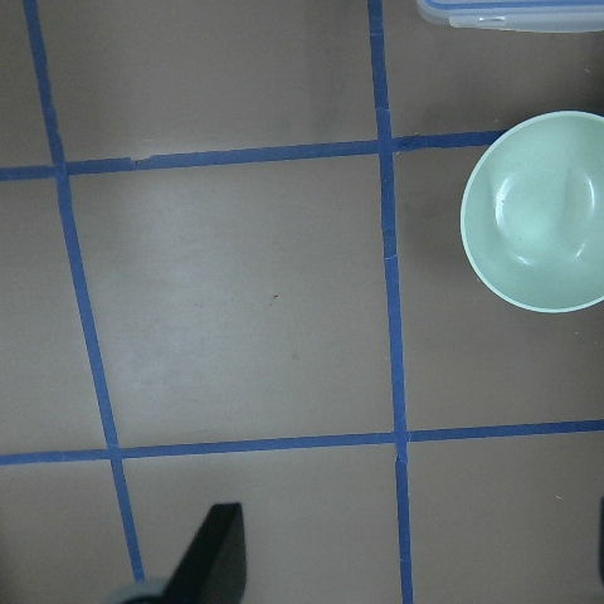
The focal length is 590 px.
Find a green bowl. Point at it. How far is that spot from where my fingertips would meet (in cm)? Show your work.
Where the fingertips would meet: at (418, 512), depth ≈ 16.0 cm
Green bowl: at (561, 200), depth ≈ 43.9 cm
Ahead = object depth - fingertip depth = 43.9 - 16.0 = 27.9 cm
Right of the fingertips ≈ 12.8 cm
Down from the fingertips ≈ -13.4 cm
Distance = sqrt(ahead^2 + right^2 + down^2) = sqrt(27.9^2 + 12.8^2 + (-13.4)^2) = 33.5 cm
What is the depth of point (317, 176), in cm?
43.9
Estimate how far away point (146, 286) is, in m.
0.461
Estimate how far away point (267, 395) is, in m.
0.486
